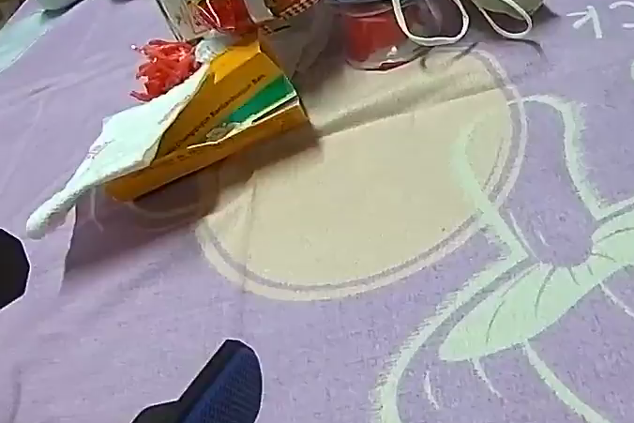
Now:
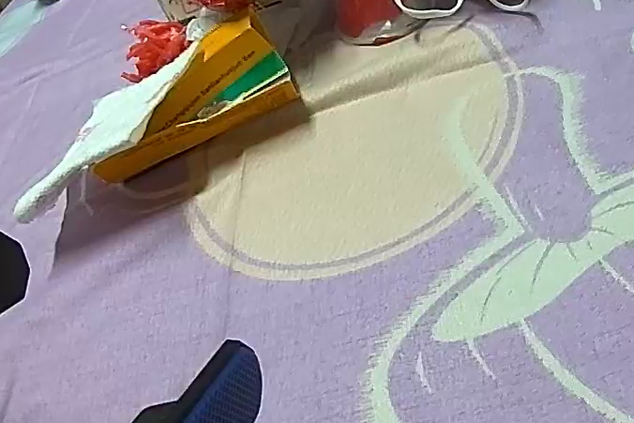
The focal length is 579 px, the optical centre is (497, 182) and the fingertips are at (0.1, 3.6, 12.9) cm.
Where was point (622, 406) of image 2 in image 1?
out of view
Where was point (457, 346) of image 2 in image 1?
[463, 366]
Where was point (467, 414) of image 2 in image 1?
out of view
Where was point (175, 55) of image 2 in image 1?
[185, 76]
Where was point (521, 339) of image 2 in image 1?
[525, 360]
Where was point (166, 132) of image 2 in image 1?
[177, 153]
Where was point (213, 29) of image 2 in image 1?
[223, 52]
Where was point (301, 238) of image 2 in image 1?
[313, 260]
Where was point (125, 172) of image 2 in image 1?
[136, 191]
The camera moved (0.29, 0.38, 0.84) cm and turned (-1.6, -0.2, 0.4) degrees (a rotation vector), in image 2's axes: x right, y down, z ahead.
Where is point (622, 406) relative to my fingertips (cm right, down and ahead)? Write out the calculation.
Same point in image 1: out of view, so can't triangulate
Estimated depth ≈ 14.7 cm
Right of the camera ≈ 3.4 cm
Down from the camera ≈ 6.1 cm
Offset = (right, down, depth) - fingertips = (3.4, 6.1, 14.7) - (0.1, 3.6, 12.9) = (3.3, 2.5, 1.8) cm
Is that point where the fingertips would close? no
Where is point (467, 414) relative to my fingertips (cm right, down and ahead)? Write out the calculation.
Same point in image 1: out of view, so can't triangulate
Estimated depth ≈ 15.3 cm
Right of the camera ≈ -0.8 cm
Down from the camera ≈ 6.5 cm
Offset = (right, down, depth) - fingertips = (-0.8, 6.5, 15.3) - (0.1, 3.6, 12.9) = (-0.9, 2.9, 2.4) cm
Is that point where the fingertips would close? no
